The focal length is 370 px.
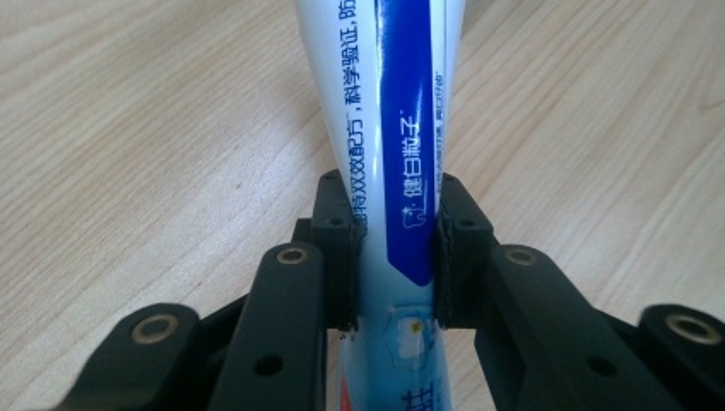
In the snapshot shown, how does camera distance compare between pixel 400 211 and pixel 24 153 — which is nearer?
pixel 400 211

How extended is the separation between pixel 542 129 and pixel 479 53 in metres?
0.045

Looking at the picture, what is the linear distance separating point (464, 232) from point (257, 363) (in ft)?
0.154

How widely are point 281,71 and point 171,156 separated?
2.22 inches

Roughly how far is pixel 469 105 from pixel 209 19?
0.386 ft

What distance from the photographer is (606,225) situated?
166 millimetres

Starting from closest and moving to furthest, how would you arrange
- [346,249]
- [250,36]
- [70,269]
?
[346,249]
[70,269]
[250,36]

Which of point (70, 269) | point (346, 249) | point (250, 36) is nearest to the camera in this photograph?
point (346, 249)

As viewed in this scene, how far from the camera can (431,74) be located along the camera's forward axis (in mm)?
76

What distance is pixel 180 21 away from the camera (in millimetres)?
154

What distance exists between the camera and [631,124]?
0.176 metres

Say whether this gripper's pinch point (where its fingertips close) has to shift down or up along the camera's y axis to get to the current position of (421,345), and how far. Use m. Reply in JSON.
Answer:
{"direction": "down", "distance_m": 0.029}

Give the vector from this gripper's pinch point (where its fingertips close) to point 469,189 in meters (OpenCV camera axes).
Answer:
(0.036, -0.009, 0.048)

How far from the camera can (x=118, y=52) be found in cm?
14.8

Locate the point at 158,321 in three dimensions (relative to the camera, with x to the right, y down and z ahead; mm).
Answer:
(-33, 18, 59)

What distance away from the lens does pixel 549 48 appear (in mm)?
176

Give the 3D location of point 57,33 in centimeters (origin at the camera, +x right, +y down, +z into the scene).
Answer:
(-12.1, -6.8, 14.6)

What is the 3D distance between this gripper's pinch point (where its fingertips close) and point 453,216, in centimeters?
3.2

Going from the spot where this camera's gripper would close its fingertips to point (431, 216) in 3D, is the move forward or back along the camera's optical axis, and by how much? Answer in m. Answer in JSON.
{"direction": "back", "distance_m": 0.030}

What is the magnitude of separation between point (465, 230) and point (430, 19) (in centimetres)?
4.3

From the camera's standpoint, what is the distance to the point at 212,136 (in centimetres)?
14.8

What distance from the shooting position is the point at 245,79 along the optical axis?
154 mm

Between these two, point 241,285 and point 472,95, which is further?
point 472,95

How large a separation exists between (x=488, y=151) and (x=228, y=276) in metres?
0.120

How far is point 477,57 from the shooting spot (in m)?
0.170

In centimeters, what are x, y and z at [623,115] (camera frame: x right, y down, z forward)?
(12.4, -4.3, 17.6)

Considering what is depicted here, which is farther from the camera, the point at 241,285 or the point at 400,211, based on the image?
the point at 241,285
